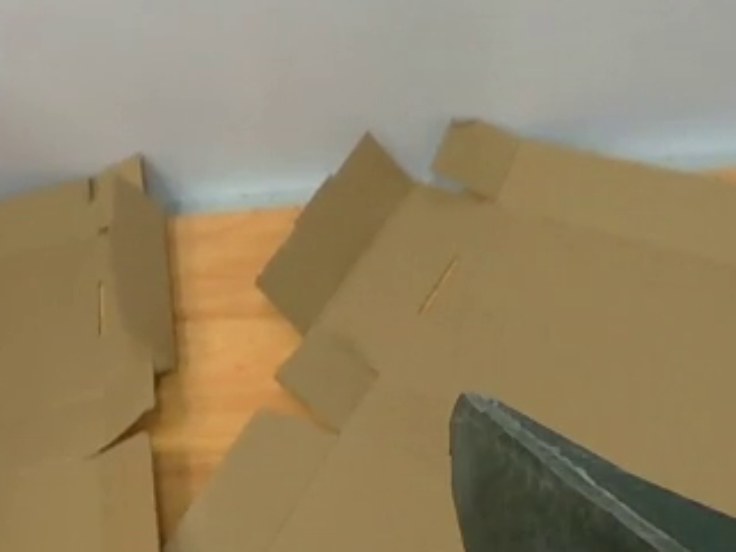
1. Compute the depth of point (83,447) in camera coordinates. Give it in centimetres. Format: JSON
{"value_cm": 70.7}
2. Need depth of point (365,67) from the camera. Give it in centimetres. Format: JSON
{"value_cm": 78.5}
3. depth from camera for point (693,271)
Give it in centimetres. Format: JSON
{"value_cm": 74.7}
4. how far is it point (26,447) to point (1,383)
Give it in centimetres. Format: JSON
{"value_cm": 7.3}
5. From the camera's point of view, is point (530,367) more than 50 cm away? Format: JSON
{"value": true}
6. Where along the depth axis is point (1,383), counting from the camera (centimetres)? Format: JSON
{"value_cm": 75.7}
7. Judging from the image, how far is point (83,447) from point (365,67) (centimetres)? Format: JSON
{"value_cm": 36.5}
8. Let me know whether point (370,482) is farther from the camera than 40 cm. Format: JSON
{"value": true}
